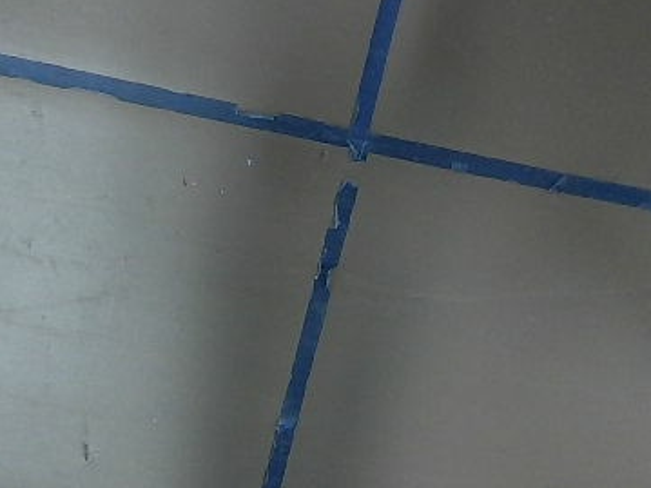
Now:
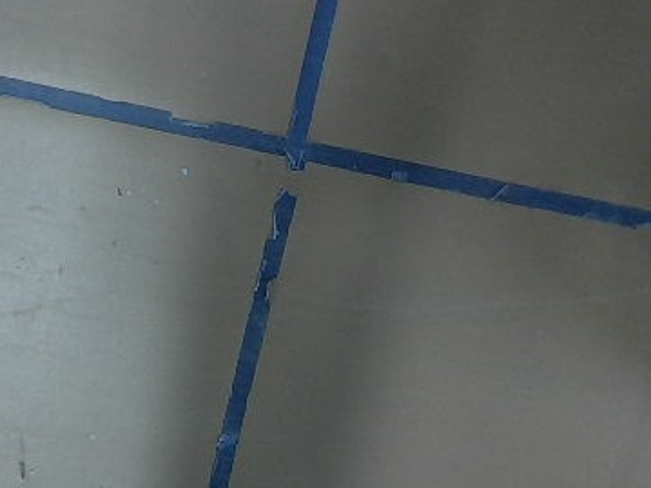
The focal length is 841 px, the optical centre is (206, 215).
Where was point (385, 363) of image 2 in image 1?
[441, 350]
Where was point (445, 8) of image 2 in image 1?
[507, 2]
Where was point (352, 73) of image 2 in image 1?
[415, 66]
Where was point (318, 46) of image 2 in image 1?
[382, 39]
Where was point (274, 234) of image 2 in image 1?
[335, 224]
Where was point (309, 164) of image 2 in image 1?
[370, 155]
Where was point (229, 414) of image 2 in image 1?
[288, 399]
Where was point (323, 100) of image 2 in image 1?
[386, 93]
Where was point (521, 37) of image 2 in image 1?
[581, 31]
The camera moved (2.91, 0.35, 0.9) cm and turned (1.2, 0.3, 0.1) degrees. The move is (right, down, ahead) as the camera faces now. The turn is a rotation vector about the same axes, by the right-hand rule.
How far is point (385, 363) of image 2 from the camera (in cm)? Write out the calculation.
Same point in image 1: (441, 350)
Lens distortion: small
With the camera's turn undone = (441, 350) rotated by (-1.2, -0.3, -0.1) degrees = (437, 368)
Disparity in x = 437 - 385 = 52 px
Pixels from centre = 437 - 206 = 231 px
Depth = (focal length * move right - pixels from centre * move ahead) / disparity = (841 * 2.91 - 231 * 0.9) / 52 = (2447.31 - 207.9) / 52 = 2239.41 / 52 = 43.1 cm
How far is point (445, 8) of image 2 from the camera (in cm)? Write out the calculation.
Same point in image 1: (507, 2)
Lens distortion: small
With the camera's turn undone = (507, 2) rotated by (-1.2, -0.3, -0.1) degrees = (500, 21)
Disparity in x = 500 - 445 = 55 px
Pixels from centre = 500 - 206 = 294 px
Depth = (focal length * move right - pixels from centre * move ahead) / disparity = (841 * 2.91 - 294 * 0.9) / 55 = (2447.31 - 264.6) / 55 = 2182.71 / 55 = 39.7 cm
